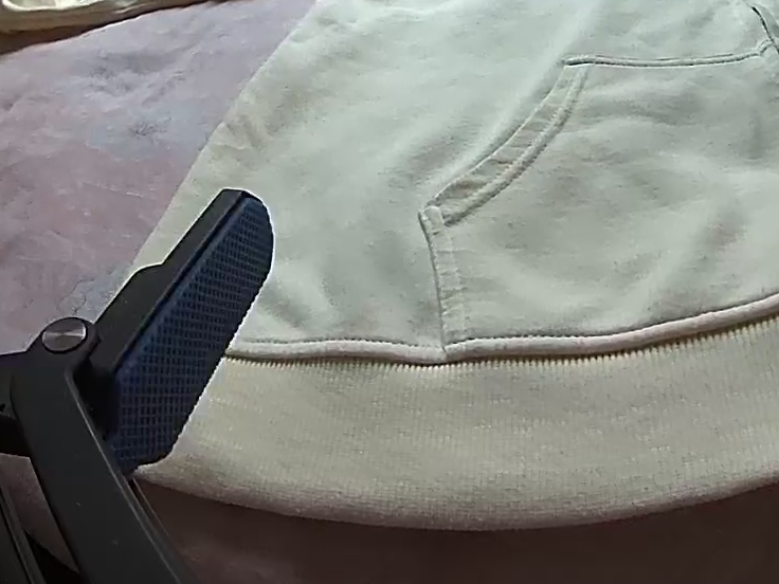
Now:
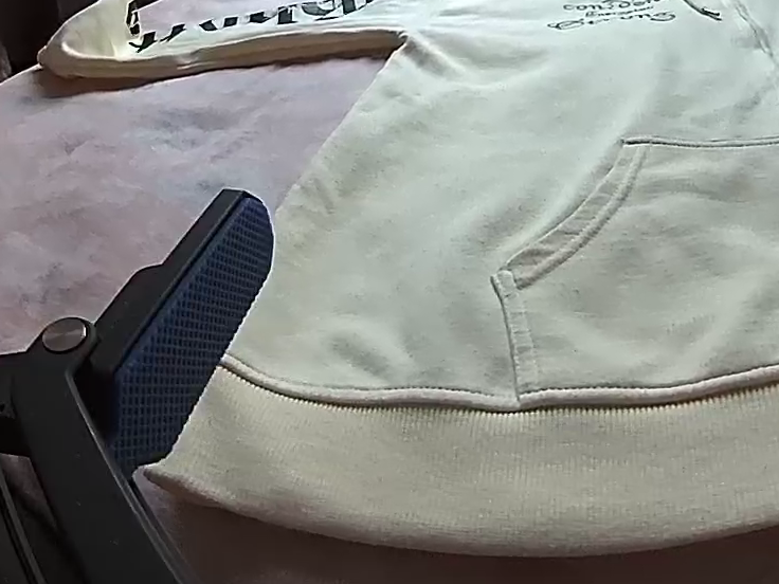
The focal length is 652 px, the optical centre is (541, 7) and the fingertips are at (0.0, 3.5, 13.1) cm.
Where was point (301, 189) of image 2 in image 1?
[226, 127]
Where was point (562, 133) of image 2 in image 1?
[501, 56]
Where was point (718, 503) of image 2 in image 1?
[663, 471]
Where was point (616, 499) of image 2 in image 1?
[549, 466]
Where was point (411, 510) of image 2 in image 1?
[327, 477]
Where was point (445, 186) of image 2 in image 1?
[376, 116]
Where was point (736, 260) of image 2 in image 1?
[685, 189]
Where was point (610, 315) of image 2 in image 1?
[546, 252]
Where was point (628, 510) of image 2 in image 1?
[562, 478]
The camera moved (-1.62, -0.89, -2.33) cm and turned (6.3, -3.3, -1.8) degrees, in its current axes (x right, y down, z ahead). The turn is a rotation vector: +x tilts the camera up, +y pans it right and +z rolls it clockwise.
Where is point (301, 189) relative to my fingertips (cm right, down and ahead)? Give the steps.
In image 1: (226, 127)
Lens distortion: too large to triangulate
Depth ≈ 32.3 cm
Right of the camera ≈ -12.9 cm
Down from the camera ≈ 9.8 cm
From the fingertips = (right, down, depth) - fingertips = (-12.9, 9.8, 32.3) - (0.0, 3.5, 13.1) = (-12.9, 6.3, 19.2) cm
Between the fingers? no
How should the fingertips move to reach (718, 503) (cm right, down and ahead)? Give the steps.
In image 1: (663, 471)
Lens distortion: too large to triangulate
Depth ≈ 14.0 cm
Right of the camera ≈ 5.0 cm
Down from the camera ≈ 14.1 cm
From the fingertips = (right, down, depth) - fingertips = (5.0, 14.1, 14.0) - (0.0, 3.5, 13.1) = (5.0, 10.6, 0.9) cm
Between the fingers? no
